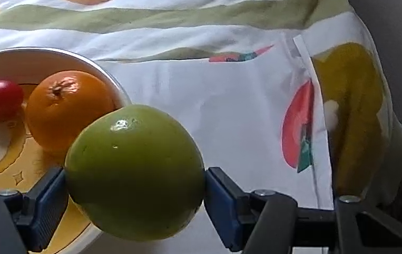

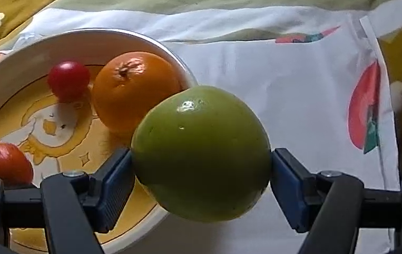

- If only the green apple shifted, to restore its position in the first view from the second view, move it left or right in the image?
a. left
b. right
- a
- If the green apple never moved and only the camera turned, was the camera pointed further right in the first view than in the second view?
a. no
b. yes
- b
